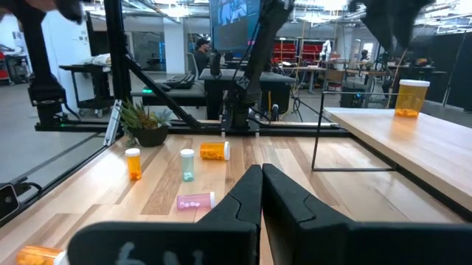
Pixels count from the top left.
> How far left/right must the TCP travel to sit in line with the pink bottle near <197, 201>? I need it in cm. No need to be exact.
left by 9 cm
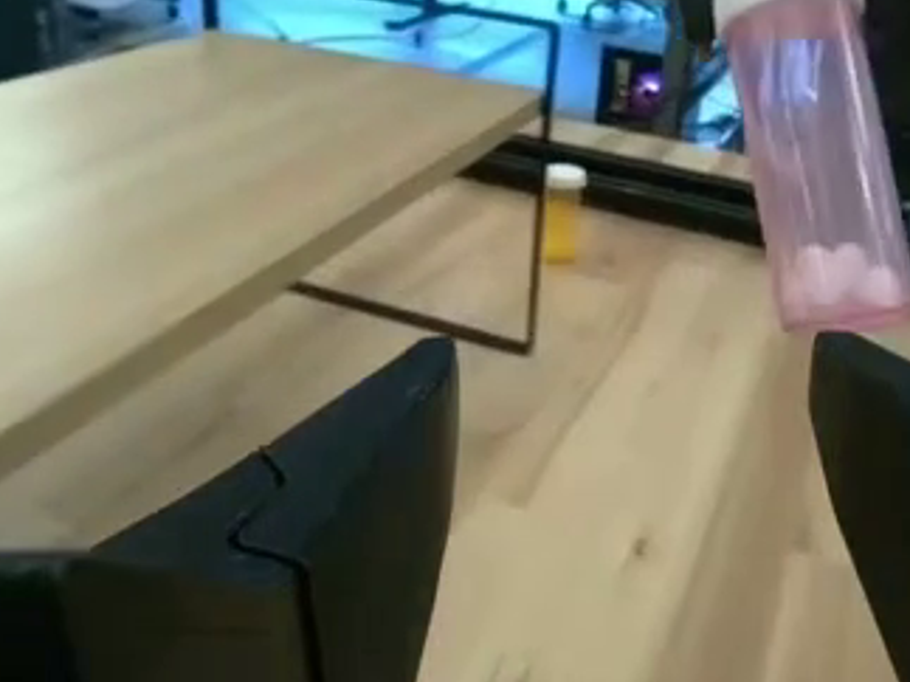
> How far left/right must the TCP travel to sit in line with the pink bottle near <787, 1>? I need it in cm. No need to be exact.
right by 3 cm
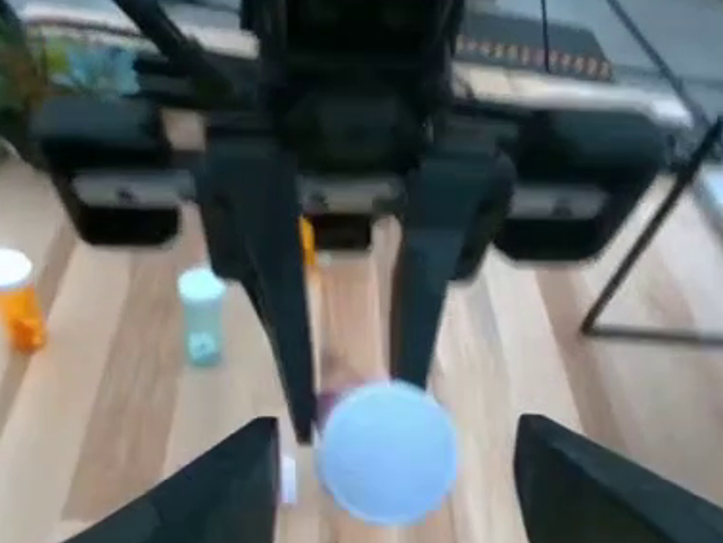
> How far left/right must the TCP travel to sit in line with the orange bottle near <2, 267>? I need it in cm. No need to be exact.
left by 20 cm
